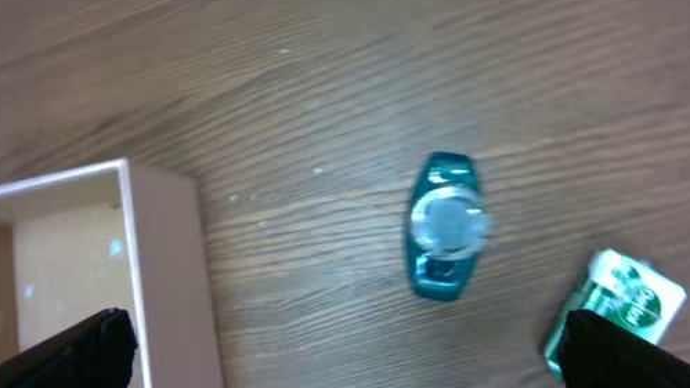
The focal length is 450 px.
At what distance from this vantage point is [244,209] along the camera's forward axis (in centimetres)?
37.9

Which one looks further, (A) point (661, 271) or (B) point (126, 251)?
(B) point (126, 251)

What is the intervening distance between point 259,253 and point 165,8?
0.810 feet

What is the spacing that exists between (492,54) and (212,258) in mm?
286

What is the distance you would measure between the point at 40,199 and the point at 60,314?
0.368 feet

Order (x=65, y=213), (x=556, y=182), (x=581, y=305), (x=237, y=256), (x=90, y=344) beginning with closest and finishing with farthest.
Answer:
1. (x=90, y=344)
2. (x=581, y=305)
3. (x=556, y=182)
4. (x=237, y=256)
5. (x=65, y=213)

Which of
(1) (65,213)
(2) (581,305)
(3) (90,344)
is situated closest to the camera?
(3) (90,344)

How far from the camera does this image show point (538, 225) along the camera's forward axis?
342mm

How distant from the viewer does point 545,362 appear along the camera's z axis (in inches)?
13.08

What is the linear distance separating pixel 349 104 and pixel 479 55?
0.371 ft

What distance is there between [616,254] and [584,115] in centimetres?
10.8

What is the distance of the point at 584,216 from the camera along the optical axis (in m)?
0.338

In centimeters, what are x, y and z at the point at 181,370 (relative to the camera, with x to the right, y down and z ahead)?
(-11.0, 11.9, 30.6)

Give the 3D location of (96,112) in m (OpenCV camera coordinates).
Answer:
(-0.232, -0.076, 0.410)

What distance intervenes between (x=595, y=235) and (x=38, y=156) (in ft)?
1.593

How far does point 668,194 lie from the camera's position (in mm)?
330

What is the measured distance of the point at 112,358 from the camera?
0.295ft

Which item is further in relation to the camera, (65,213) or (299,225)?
(65,213)

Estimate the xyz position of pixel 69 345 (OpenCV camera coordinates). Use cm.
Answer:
(-4.7, 2.6, 7.6)

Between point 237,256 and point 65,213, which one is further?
point 65,213

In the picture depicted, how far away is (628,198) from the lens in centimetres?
33.4

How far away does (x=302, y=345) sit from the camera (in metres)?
0.360

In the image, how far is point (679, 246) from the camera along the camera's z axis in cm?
32.6
